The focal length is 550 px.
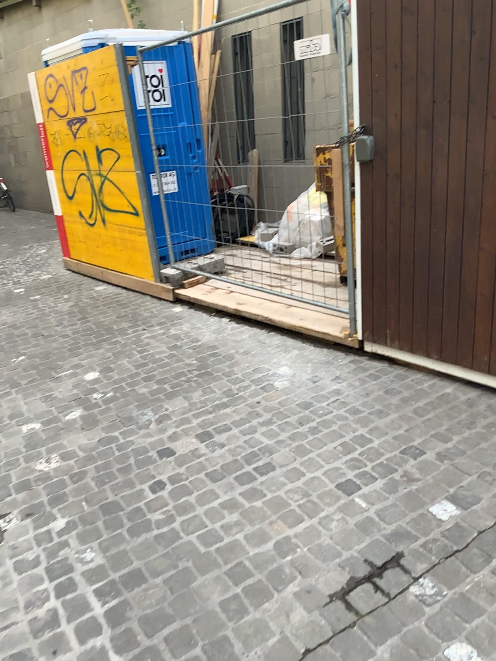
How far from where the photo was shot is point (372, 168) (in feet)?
9.92

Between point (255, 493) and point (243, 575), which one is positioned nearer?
point (243, 575)

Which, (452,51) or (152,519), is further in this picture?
(452,51)

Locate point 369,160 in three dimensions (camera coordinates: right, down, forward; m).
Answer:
(0.67, -0.90, 3.02)

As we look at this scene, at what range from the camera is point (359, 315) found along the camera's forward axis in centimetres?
345

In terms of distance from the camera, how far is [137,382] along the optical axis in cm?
350

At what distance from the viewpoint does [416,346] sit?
3.19 m

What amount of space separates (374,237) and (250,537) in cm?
183

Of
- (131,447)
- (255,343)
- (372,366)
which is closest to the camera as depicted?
(131,447)

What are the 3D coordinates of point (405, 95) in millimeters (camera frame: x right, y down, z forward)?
(794, -1140, 2754)

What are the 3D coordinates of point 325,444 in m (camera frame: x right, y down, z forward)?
(0.38, 0.58, 2.62)

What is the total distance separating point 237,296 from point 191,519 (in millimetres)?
2449

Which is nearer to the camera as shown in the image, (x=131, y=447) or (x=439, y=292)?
(x=131, y=447)

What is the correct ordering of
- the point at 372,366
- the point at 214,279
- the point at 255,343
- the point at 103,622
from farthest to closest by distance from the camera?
1. the point at 214,279
2. the point at 255,343
3. the point at 372,366
4. the point at 103,622

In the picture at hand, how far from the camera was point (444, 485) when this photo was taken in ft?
7.41

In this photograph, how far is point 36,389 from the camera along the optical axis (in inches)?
139

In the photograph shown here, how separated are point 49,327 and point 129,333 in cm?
78

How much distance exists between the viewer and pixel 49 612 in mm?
1871

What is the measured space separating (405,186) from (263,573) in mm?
2035

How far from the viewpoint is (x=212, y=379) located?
342cm

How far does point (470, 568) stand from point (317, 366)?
66.2 inches

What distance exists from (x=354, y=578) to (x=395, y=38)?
245cm

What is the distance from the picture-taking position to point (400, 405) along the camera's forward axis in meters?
2.88
